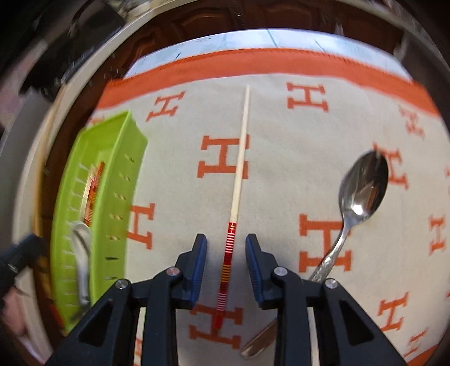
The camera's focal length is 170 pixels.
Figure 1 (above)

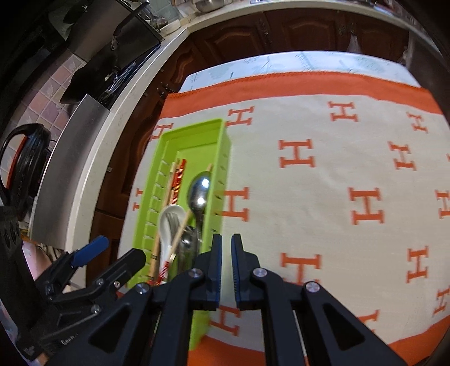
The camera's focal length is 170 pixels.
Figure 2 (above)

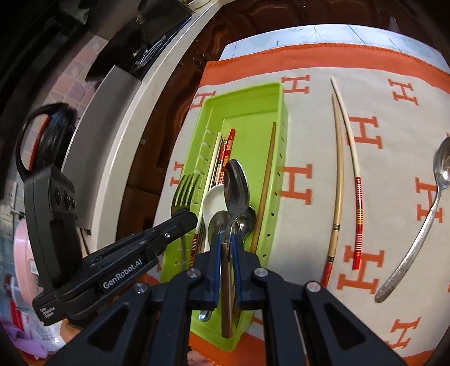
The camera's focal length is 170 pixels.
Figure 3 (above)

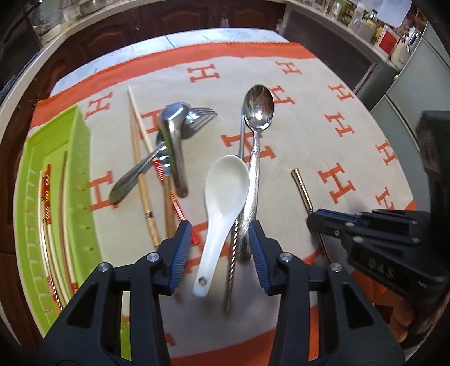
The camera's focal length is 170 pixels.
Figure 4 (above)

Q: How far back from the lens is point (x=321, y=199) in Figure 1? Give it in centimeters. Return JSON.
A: {"estimate_cm": 12.4}
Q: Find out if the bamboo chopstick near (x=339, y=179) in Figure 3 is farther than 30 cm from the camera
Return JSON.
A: {"estimate": false}
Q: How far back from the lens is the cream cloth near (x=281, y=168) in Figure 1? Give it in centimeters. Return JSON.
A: {"estimate_cm": 13.8}
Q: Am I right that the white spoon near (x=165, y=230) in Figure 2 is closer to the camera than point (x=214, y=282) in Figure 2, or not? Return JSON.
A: {"estimate": false}
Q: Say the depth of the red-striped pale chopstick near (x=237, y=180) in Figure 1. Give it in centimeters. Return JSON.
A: {"estimate_cm": 14.4}
